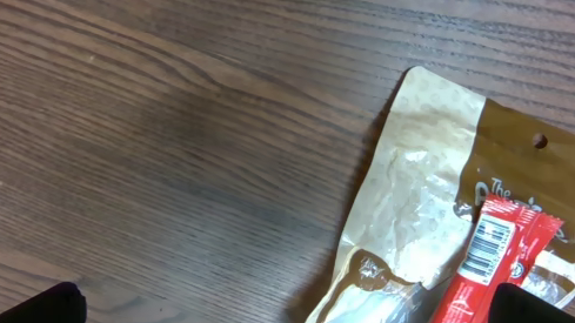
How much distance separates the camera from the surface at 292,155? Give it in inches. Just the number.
8.5

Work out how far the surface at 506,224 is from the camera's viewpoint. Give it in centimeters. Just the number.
17.8

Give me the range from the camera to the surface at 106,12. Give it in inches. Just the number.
8.0

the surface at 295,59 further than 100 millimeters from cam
Yes

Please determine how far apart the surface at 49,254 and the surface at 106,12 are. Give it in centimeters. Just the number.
15.7

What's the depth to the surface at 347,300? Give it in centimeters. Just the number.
21.3

